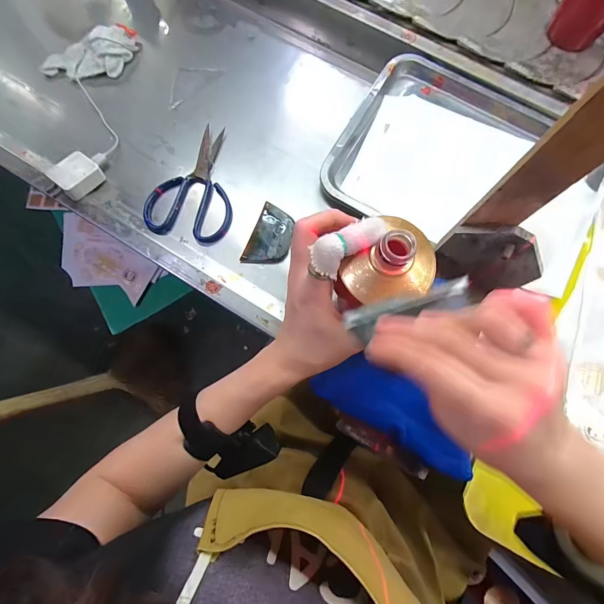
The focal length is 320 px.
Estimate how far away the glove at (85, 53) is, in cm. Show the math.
Edge pixels: (48, 56), (138, 52)
Actual size parallel to the image plane ≈ 13.9 cm
Size in the image = √((138 − 48)² + (56 − 52)²) = 90 px
Distance = focal length × actual size / size in the image = 320 × 13.9 / 90 = 49.4 cm
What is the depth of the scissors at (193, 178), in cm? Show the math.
Edge pixels: (208, 124), (208, 245)
Actual size parallel to the image plane ≈ 16.8 cm
Size in the image = 245 − 124 = 121 px
Distance = focal length × actual size / size in the image = 320 × 16.8 / 121 = 44.4 cm
